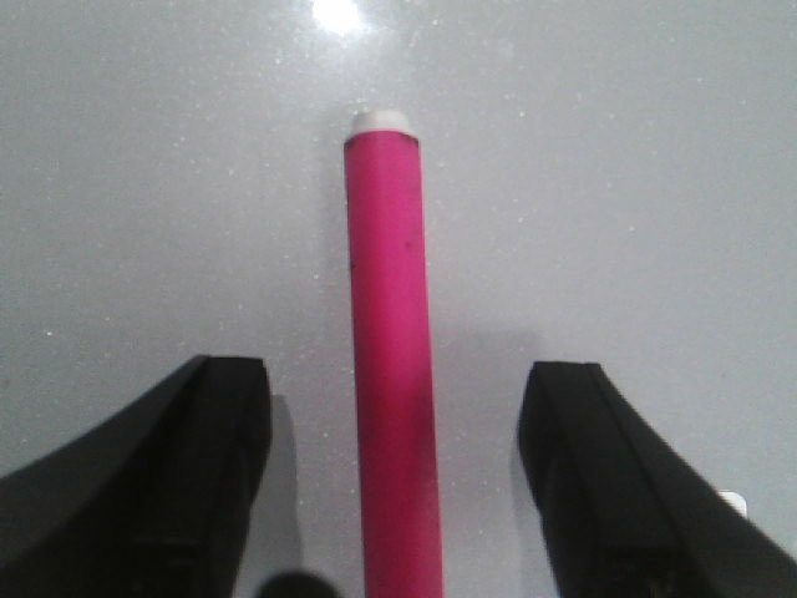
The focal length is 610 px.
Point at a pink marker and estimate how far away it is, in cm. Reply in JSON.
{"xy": [402, 547], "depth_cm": 11.8}
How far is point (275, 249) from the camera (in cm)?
13.4
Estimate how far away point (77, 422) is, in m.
0.13
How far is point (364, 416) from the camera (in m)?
0.12
